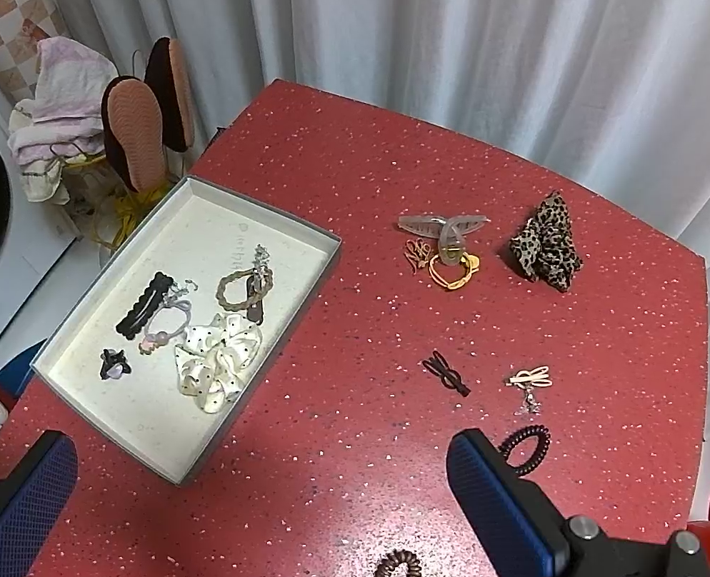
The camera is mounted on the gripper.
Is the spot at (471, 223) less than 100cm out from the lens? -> Yes.
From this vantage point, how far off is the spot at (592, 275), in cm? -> The depth is 48.8cm.
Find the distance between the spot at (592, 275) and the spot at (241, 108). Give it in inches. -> About 28.7in, straight-line.
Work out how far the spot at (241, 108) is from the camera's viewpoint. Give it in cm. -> Around 85.0cm.
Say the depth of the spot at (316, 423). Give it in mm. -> It's about 381mm away.
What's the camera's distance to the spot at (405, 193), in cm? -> 52.3cm.
